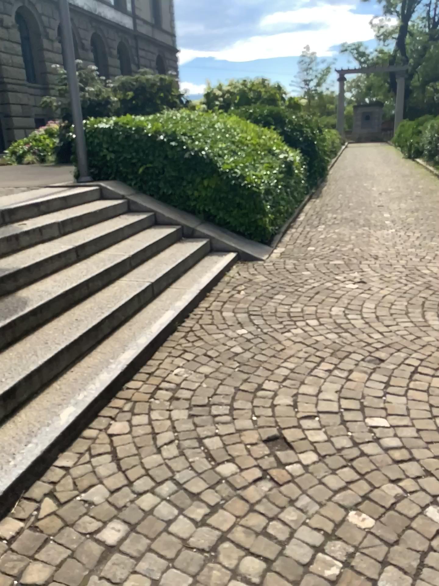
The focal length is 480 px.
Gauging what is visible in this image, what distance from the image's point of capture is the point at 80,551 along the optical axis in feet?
5.71

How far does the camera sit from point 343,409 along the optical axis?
2607 millimetres

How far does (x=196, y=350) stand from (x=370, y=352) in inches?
47.3

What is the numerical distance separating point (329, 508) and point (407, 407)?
0.94m

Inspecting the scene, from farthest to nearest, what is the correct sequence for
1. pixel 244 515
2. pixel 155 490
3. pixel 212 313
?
pixel 212 313
pixel 155 490
pixel 244 515

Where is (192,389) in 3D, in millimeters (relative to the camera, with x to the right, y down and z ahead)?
(-158, 613, 2861)

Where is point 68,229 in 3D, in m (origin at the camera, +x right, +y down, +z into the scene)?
(-1.42, -0.54, 4.52)

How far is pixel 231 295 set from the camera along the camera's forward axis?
454cm

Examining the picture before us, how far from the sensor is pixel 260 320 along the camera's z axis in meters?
3.93

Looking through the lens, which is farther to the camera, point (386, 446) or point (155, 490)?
point (386, 446)

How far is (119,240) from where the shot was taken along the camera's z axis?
4766mm

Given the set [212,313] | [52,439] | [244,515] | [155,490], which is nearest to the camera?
[244,515]

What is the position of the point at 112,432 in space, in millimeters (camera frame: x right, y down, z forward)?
(-538, 737, 2418)

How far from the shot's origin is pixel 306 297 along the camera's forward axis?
14.6 ft

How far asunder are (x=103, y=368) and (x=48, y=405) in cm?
47

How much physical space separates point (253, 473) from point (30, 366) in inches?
54.1

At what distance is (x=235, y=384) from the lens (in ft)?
9.57

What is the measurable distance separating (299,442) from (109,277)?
2283 mm

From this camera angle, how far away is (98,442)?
7.68 ft

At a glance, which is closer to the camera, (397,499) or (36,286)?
(397,499)

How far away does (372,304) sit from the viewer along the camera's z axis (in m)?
4.18

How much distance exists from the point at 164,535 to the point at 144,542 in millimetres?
80

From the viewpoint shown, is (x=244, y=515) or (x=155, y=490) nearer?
(x=244, y=515)
